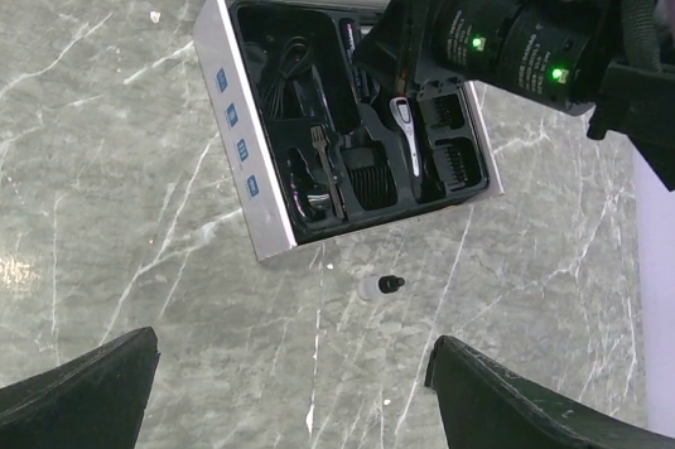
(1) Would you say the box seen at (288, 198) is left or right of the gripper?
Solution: left
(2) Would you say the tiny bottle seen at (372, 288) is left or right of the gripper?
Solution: right
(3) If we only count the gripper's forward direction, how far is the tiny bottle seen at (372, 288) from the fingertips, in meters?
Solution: about 0.22 meters
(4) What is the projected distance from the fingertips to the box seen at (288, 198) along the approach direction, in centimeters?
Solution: about 21 centimeters
